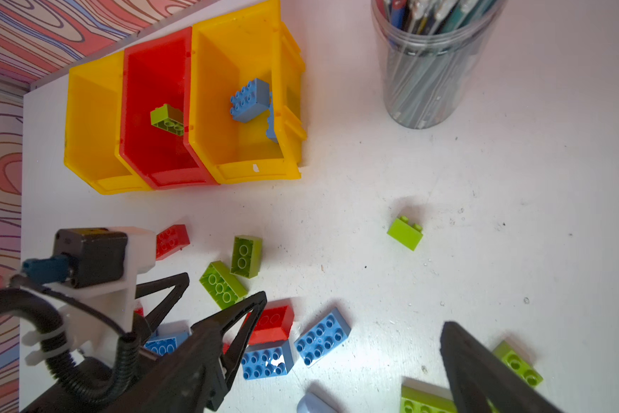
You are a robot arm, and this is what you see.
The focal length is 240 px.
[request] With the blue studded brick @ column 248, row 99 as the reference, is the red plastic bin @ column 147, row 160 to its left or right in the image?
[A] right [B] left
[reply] [B] left
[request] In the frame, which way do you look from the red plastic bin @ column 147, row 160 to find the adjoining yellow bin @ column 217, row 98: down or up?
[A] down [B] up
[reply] [B] up
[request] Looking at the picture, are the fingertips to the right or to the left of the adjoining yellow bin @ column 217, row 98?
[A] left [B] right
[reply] [B] right
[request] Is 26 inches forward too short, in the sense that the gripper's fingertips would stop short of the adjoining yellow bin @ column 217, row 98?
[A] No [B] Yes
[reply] [A] No
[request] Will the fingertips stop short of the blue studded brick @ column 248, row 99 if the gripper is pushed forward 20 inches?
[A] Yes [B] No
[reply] [B] No
